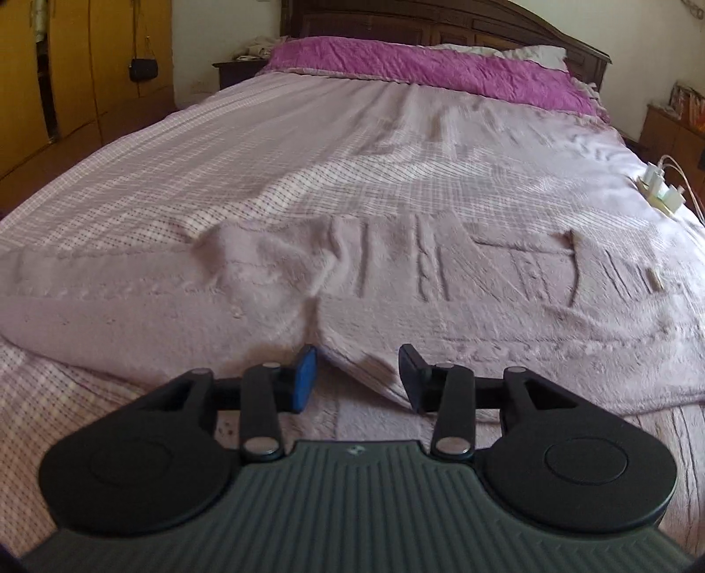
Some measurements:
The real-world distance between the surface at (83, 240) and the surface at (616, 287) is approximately 22.5 inches.
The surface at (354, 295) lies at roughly 9.2 inches from the camera.
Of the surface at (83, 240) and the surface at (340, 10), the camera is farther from the surface at (340, 10).
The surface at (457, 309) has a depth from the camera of 9.0 inches.
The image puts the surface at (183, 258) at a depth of 10.0 inches.
